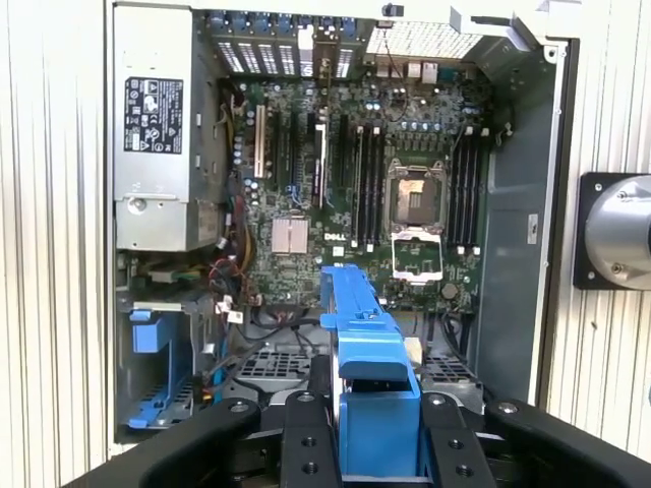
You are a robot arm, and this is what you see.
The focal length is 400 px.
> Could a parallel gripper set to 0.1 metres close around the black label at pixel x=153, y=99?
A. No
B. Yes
B. Yes
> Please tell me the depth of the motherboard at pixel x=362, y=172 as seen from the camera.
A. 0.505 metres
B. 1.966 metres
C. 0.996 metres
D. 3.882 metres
A. 0.505 metres
